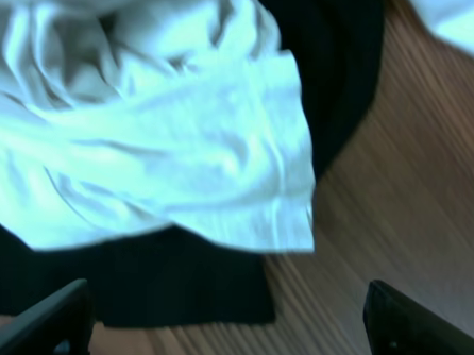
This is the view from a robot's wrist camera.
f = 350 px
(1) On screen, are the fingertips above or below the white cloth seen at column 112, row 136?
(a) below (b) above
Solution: a
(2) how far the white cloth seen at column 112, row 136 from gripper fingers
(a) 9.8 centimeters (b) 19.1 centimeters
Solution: a
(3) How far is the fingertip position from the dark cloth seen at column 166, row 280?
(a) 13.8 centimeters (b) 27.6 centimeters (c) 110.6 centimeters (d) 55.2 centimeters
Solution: a
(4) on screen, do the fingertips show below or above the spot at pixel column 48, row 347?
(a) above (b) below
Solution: a
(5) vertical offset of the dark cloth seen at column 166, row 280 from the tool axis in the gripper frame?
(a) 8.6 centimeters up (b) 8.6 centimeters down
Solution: b
